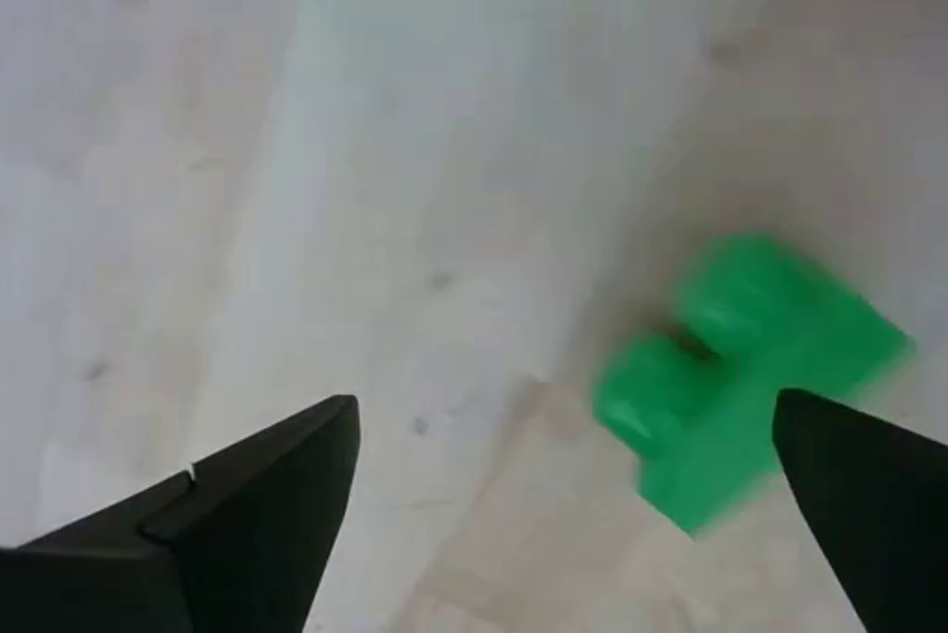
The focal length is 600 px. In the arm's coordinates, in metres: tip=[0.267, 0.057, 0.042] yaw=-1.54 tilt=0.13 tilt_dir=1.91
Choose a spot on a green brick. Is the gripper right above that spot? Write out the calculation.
Green brick: at (744, 403)
Going straight down, the gripper lands at: (571, 307)
Offset right in the image ≈ 0.040 m
Offset up in the image ≈ -0.010 m
Image right, in the arm's axes = (cos(yaw), sin(yaw)) = (cos(-1.54), sin(-1.54)) = (0.031, -1.000)
Image up, in the arm's axes = (-sin(yaw), cos(yaw)) = (1.000, 0.031)
Move = offset right · image right + offset up · image up = 0.040 · (0.031, -1.000) + (-0.010) · (1.000, 0.031) = (-0.009, -0.040) m
Target = tip + move = (0.267, 0.057) + (-0.009, -0.040) = (0.258, 0.017) m
Length of the move = √((-0.009)² + (-0.040)²) = 0.041 m
Lined up (within 0.02 m)? 0.041 ≥ 0.02, so no
